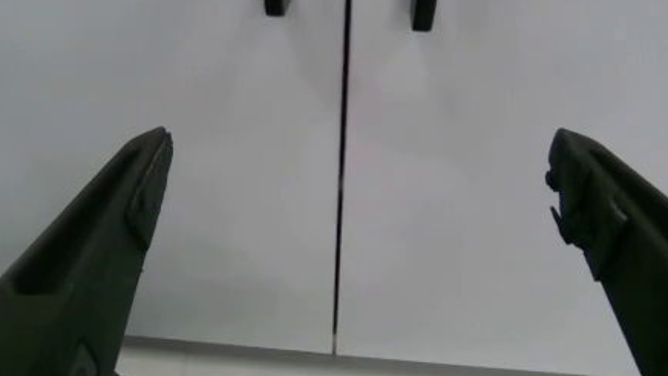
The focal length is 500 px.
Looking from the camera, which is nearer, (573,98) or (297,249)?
(573,98)

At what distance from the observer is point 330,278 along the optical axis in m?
0.497

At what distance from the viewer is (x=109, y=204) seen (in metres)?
0.092

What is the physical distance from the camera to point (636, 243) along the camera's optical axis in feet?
0.297

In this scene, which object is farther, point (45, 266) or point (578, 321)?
point (578, 321)

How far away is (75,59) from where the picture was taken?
1.085ft

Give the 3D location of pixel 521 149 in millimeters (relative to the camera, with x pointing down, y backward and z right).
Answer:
(-27, -356, 132)

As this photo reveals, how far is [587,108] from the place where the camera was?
325 millimetres

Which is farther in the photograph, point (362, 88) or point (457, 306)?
point (457, 306)

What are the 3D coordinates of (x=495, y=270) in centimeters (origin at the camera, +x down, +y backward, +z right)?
(7.5, -46.3, 14.6)

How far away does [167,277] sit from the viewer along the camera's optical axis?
52.7 centimetres

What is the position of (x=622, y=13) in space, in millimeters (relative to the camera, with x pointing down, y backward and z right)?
(-98, -276, 162)

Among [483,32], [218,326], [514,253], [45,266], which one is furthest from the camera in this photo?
[218,326]

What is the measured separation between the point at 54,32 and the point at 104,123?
0.077 metres

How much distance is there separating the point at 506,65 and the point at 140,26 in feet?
0.753

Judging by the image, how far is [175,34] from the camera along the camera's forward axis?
0.312 m

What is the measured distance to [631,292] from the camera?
0.304 feet

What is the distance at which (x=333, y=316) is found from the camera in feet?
1.833

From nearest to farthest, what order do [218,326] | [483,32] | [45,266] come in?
1. [45,266]
2. [483,32]
3. [218,326]

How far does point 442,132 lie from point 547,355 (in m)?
0.355

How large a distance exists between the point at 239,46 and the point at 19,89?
173mm

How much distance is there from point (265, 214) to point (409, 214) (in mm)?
122

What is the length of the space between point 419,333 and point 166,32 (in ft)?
1.338
